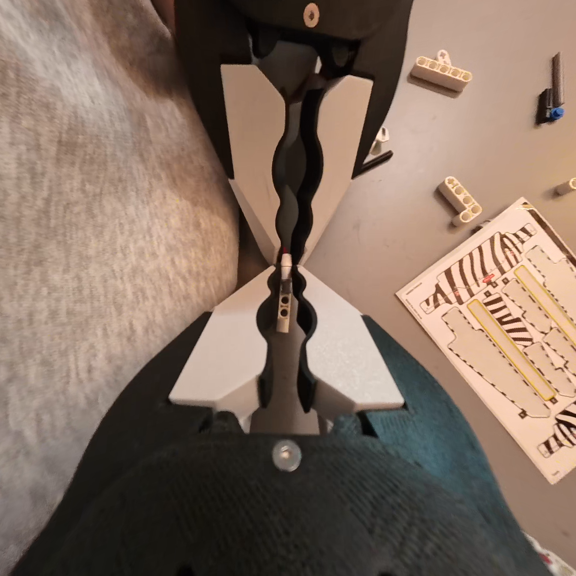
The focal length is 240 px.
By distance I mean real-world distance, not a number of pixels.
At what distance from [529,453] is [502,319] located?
0.082m

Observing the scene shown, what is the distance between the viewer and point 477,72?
0.174 metres

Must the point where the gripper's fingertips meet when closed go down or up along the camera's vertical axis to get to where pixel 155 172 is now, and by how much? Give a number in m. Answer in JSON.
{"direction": "up", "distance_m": 0.037}

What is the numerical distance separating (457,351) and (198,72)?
198 mm

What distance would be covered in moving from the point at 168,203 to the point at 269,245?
0.181 feet

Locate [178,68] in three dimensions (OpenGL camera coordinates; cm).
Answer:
(-5.8, 11.6, -12.7)

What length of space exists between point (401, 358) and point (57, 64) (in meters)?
0.144

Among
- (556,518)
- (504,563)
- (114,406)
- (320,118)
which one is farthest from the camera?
(556,518)

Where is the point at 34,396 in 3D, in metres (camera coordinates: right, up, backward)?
(-0.069, -0.029, -0.066)

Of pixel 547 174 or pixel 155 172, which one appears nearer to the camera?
pixel 155 172

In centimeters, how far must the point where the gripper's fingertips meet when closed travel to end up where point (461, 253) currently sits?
11.4

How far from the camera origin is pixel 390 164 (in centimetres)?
17.0

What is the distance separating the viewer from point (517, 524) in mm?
44

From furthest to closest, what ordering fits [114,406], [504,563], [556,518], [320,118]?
[556,518] > [320,118] > [114,406] > [504,563]

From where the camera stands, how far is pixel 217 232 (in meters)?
0.125

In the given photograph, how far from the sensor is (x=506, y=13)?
6.98 inches

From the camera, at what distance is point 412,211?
0.546 feet

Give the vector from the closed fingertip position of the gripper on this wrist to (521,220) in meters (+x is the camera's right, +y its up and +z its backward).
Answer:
(0.153, 0.030, -0.006)

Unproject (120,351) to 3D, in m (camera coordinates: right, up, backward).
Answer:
(-0.058, -0.022, -0.084)

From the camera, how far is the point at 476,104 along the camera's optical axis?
0.172m

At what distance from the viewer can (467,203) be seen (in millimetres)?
160

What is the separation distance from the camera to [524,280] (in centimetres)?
15.6

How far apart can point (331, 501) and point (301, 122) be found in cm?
14.3

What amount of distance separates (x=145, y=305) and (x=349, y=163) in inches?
4.51

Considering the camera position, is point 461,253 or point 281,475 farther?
point 461,253

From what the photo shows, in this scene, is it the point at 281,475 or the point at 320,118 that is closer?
the point at 281,475

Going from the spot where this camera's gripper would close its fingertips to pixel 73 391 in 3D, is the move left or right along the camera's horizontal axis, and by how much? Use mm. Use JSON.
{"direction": "left", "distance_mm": 64}
